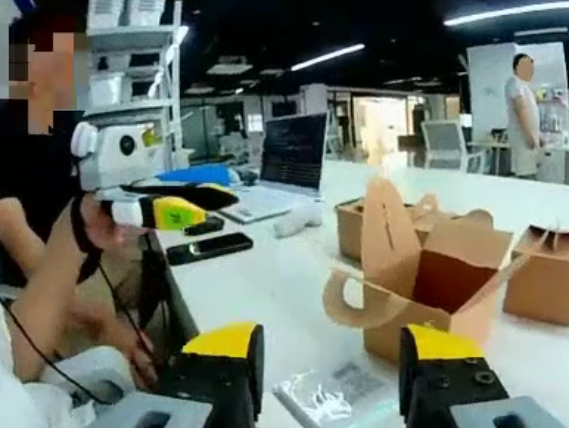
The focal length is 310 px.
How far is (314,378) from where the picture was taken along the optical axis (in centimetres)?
25.8

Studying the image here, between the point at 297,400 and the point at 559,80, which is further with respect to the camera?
the point at 559,80

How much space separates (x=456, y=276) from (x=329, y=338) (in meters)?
0.152

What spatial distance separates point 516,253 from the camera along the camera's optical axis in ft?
0.878

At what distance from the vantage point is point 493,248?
10.29 inches

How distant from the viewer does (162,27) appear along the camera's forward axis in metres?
1.831

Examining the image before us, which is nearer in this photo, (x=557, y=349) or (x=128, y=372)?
(x=557, y=349)

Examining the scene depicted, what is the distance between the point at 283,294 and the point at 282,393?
0.606 ft

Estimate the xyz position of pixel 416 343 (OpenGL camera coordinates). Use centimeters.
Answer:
(4.1, -4.3, -8.9)

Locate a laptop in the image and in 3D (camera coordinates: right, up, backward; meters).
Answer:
(292, 154), at (0.024, 0.188, -0.970)

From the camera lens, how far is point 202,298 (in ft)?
1.385

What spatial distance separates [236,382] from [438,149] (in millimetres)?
3090

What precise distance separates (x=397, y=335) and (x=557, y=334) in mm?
195

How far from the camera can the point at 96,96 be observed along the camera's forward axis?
184.0cm

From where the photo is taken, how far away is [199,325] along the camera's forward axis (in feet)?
1.184

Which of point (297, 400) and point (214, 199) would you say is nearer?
point (297, 400)

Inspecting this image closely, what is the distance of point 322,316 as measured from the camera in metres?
0.363

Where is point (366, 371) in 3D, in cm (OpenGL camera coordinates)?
(7.1, -15.1, -26.1)
